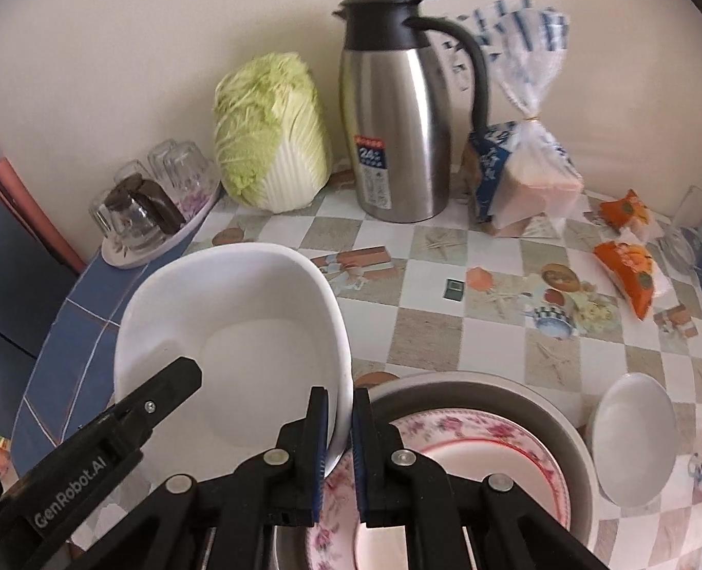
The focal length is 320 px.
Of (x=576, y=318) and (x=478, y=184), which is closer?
(x=576, y=318)

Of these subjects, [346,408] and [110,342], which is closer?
[346,408]

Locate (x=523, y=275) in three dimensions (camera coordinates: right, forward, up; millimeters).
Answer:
(193, 316, 14)

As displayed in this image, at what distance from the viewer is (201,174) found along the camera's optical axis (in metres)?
0.49

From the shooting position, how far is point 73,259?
1062 mm

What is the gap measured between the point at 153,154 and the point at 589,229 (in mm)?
732

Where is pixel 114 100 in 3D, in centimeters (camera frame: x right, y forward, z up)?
(-48.6, 43.9, 41.0)

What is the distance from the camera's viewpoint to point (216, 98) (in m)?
0.30

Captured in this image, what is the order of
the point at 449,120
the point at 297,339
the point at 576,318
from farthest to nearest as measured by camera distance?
the point at 449,120, the point at 576,318, the point at 297,339

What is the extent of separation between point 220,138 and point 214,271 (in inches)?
10.21

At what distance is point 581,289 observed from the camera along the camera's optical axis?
294 mm

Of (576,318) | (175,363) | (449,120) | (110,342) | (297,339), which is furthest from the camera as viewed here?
(110,342)

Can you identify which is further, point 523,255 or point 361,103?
point 523,255

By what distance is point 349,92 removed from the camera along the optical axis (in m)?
0.29

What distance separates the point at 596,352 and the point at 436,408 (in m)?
0.20

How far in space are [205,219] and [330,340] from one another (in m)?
0.42

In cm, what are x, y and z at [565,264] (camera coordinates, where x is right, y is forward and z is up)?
(25.7, 31.5, 3.0)

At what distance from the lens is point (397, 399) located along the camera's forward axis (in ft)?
0.66

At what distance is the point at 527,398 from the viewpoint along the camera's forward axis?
183mm

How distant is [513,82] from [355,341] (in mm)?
303

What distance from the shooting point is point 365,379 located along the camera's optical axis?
277 millimetres

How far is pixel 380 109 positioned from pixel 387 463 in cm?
31.0

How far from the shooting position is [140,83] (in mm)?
410
